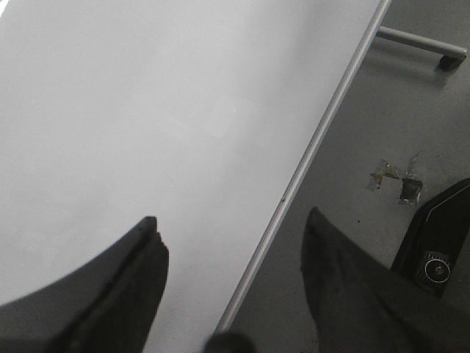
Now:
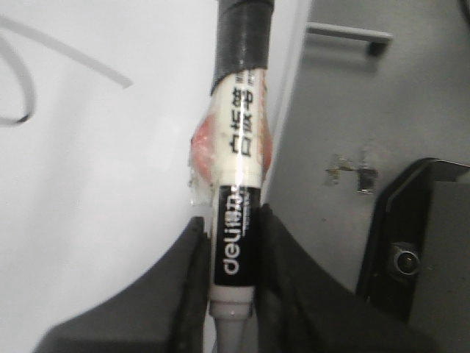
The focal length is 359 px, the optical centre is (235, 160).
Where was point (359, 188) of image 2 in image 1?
[401, 197]
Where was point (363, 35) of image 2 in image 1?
[436, 48]
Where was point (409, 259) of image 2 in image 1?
[439, 267]
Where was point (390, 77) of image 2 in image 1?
[455, 94]
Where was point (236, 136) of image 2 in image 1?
moved
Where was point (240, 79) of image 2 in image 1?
moved
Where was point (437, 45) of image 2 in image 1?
out of view
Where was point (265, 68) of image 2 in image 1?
moved
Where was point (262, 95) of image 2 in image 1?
moved
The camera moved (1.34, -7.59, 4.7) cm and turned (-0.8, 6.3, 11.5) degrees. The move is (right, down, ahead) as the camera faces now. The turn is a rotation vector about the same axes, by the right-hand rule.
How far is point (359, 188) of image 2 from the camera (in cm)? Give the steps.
In image 1: (401, 197)
Lens distortion: small
Without the rotation = (401, 197) rotated by (0.8, -6.3, -11.5) degrees = (359, 162)
Parallax in y = 162 - 188 = -26 px
Pixels from centre = 162 - 160 = 2 px
Depth = (focal length · move down - pixels from centre · move ahead) / parallax = (359 · (-7.59) - 2 · 4.7) / (-26) = (-2724.81 - 9.4) / (-26) = -2734.21 / (-26) = 105.2 cm
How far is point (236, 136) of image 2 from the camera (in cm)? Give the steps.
In image 1: it moved, so can't triangulate
Depth ≈ 11.4 cm
